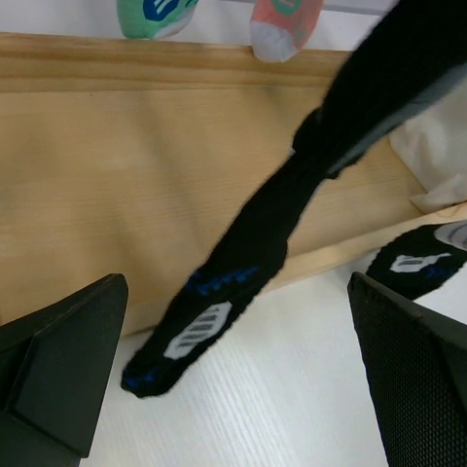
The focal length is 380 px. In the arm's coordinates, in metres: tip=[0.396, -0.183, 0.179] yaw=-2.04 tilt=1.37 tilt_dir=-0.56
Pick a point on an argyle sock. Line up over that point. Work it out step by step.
Argyle sock: pixel (393, 77)
Where the gripper would land: (200, 310)
Gap right in the picture ≈ 0.005 m
Gap up in the picture ≈ 0.024 m
Picture right, in the arm's axes = (cos(yaw), sin(yaw)) = (cos(-2.04), sin(-2.04)) = (-0.452, -0.892)
Picture up, in the arm's axes = (-sin(yaw), cos(yaw)) = (0.892, -0.452)
Move = gap right × picture right + gap up × picture up = 0.005 × (-0.452, -0.892) + 0.024 × (0.892, -0.452) = (0.019, -0.015) m
Goal = tip + move = (0.396, -0.183) + (0.019, -0.015) = (0.415, -0.198) m
Distance to move = √(0.019² + (-0.015)²) = 0.024 m
Lined up already (within 0.02 m)? 0.024 ≥ 0.02, so no
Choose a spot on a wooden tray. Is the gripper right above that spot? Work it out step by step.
Wooden tray: pixel (96, 156)
Where the gripper would land: (200, 310)
Gap right in the picture ≈ -0.063 m
Gap up in the picture ≈ 0.154 m
Picture right, in the arm's axes = (cos(yaw), sin(yaw)) = (cos(-2.04), sin(-2.04)) = (-0.452, -0.892)
Picture up, in the arm's axes = (-sin(yaw), cos(yaw)) = (0.892, -0.452)
Move = gap right × picture right + gap up × picture up = -0.063 × (-0.452, -0.892) + 0.154 × (0.892, -0.452) = (0.166, -0.013) m
Goal = tip + move = (0.396, -0.183) + (0.166, -0.013) = (0.562, -0.196) m
Distance to move = √(0.166² + (-0.013)²) = 0.167 m
Lined up (within 0.02 m)? 0.167 ≥ 0.02, so no
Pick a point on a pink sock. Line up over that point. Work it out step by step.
Pink sock: pixel (282, 24)
Where the gripper would land: (200, 310)
Gap right in the picture ≈ 0.059 m
Gap up in the picture ≈ 0.248 m
Picture right, in the arm's axes = (cos(yaw), sin(yaw)) = (cos(-2.04), sin(-2.04)) = (-0.452, -0.892)
Picture up, in the arm's axes = (-sin(yaw), cos(yaw)) = (0.892, -0.452)
Move = gap right × picture right + gap up × picture up = 0.059 × (-0.452, -0.892) + 0.248 × (0.892, -0.452) = (0.195, -0.165) m
Goal = tip + move = (0.396, -0.183) + (0.195, -0.165) = (0.591, -0.348) m
Distance to move = √(0.195² + (-0.165)²) = 0.255 m
Lined up already (within 0.02 m)? 0.255 ≥ 0.02, so no
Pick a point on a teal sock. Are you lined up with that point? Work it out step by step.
Teal sock: pixel (144, 18)
Where the gripper would land: (200, 310)
Gap right in the picture ≈ -0.048 m
Gap up in the picture ≈ 0.243 m
Picture right, in the arm's axes = (cos(yaw), sin(yaw)) = (cos(-2.04), sin(-2.04)) = (-0.452, -0.892)
Picture up, in the arm's axes = (-sin(yaw), cos(yaw)) = (0.892, -0.452)
Move = gap right × picture right + gap up × picture up = -0.048 × (-0.452, -0.892) + 0.243 × (0.892, -0.452) = (0.238, -0.067) m
Goal = tip + move = (0.396, -0.183) + (0.238, -0.067) = (0.634, -0.250) m
Distance to move = √(0.238² + (-0.067)²) = 0.247 m
Lined up (within 0.02 m)? 0.247 ≥ 0.02, so no
